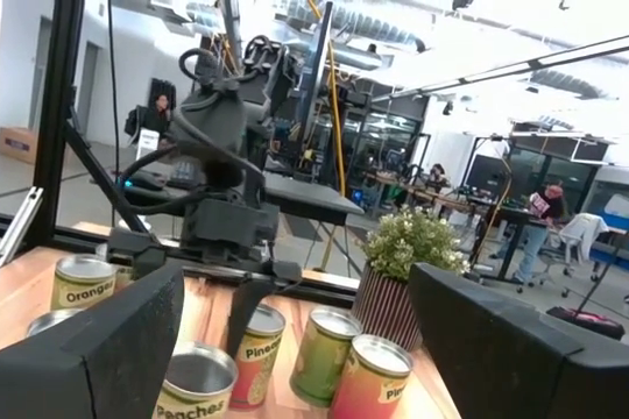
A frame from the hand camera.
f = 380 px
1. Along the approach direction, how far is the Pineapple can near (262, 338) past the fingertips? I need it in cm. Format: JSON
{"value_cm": 22.6}
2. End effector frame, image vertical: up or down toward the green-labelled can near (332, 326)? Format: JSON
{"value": "down"}
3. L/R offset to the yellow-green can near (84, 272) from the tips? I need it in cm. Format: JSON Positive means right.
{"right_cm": -21.5}
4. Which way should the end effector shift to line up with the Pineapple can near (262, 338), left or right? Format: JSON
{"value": "left"}
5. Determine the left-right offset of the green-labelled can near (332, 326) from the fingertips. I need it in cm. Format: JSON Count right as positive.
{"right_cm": 6.7}
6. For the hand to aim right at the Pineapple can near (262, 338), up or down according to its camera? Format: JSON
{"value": "down"}
